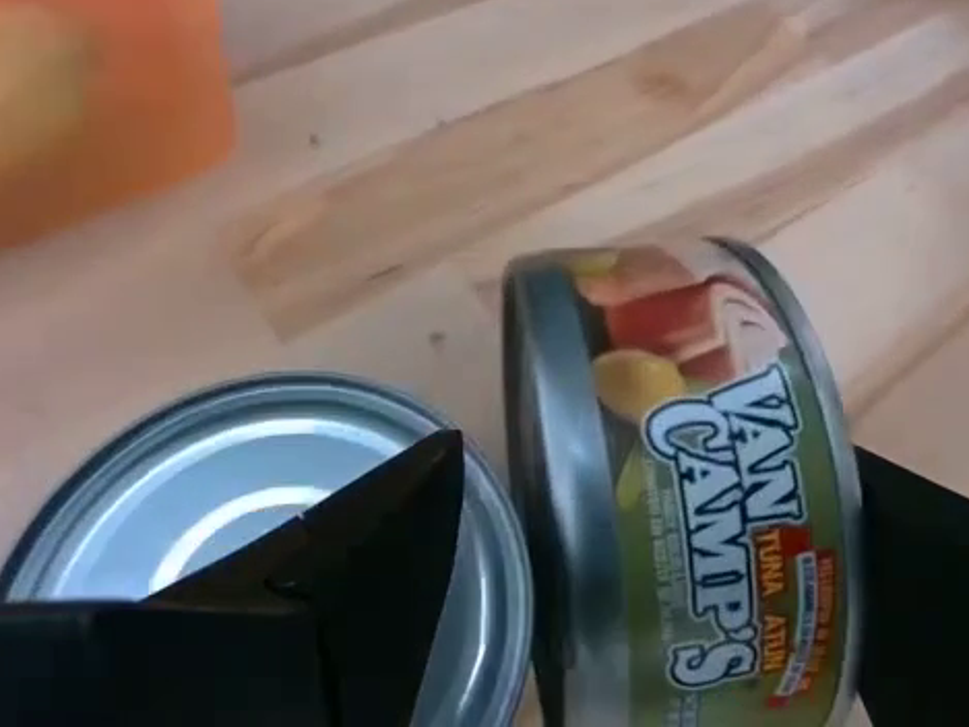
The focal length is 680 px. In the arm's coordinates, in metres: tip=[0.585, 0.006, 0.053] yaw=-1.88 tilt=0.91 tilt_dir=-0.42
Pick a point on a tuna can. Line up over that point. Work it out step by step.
Tuna can: at (693, 469)
Where the gripper would land: (641, 468)
Error right in the image ≈ -0.001 m
Error up in the image ≈ -0.013 m
Image right, in the arm's axes = (cos(yaw), sin(yaw)) = (cos(-1.88), sin(-1.88)) = (-0.304, -0.953)
Image up, in the arm's axes = (-sin(yaw), cos(yaw)) = (0.953, -0.304)
Move = error right * image right + error up * image up = -0.001 * (-0.304, -0.953) + (-0.013) * (0.953, -0.304) = (-0.012, 0.005) m
Target = tip + move = (0.585, 0.006) + (-0.012, 0.005) = (0.573, 0.011) m
Distance to move = sqrt((-0.012)^2 + 0.005^2) = 0.013 m
Lined up to begin with (within 0.02 m)? 0.013 < 0.02, so yes
